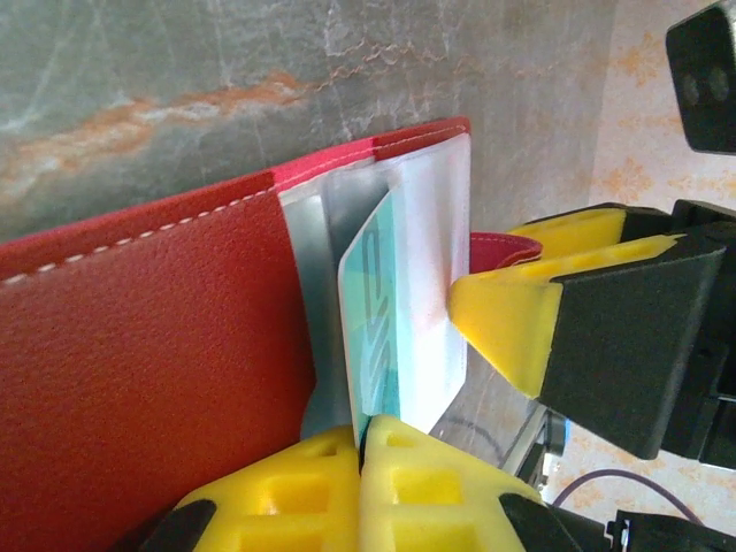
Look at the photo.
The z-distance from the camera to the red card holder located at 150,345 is 6 centimetres.
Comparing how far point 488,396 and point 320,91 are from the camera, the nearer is point 320,91.
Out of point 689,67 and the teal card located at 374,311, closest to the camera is the teal card located at 374,311.
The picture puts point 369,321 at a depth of 10 centimetres.
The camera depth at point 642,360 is 12 centimetres.
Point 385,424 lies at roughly 9 centimetres from the camera.
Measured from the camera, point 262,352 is 8 centimetres away.
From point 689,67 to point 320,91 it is 13 centimetres.
